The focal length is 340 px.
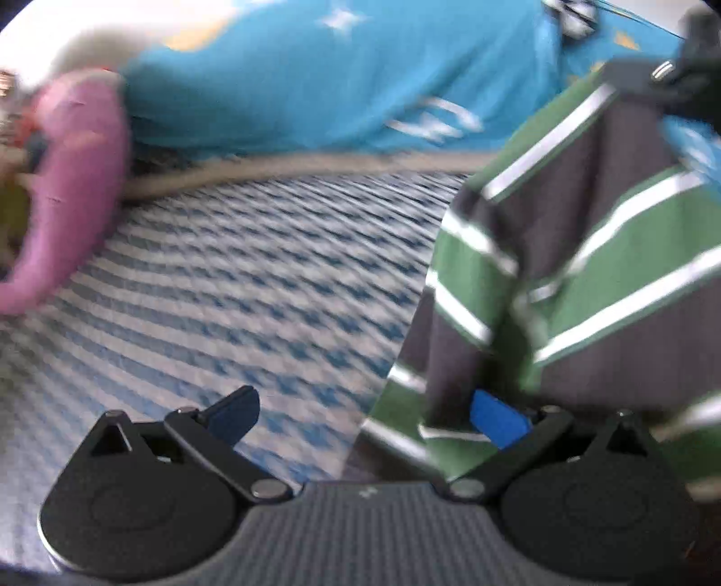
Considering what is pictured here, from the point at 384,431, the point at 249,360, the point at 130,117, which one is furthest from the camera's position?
the point at 130,117

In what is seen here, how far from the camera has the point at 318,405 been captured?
0.160 m

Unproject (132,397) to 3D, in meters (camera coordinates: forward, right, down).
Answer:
(0.178, -0.157, 0.058)

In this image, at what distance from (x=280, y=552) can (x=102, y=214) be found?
353mm

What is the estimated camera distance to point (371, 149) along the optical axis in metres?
0.272

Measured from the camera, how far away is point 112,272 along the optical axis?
0.801 ft

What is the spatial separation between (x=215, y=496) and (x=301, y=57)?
12.93 inches

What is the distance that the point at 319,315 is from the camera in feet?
0.617

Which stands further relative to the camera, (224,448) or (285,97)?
(285,97)

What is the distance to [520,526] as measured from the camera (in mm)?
46

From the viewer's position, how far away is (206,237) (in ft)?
0.803

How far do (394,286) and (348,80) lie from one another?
201mm

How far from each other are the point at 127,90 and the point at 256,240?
0.333 metres

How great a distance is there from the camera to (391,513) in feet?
0.168

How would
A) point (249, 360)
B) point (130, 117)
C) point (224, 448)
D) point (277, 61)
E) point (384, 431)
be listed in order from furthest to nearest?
point (130, 117) > point (277, 61) > point (249, 360) > point (384, 431) > point (224, 448)

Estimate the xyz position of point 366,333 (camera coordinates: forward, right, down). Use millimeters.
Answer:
(177, -1, 12)

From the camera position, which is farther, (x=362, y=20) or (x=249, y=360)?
(x=362, y=20)

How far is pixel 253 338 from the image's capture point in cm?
18.7

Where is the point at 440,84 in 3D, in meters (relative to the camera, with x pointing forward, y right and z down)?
(0.229, 0.060, -0.187)

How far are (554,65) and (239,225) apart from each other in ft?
0.948

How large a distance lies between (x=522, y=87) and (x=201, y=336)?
12.07 inches

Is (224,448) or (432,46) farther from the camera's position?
(432,46)

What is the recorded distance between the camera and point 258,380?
0.566 ft
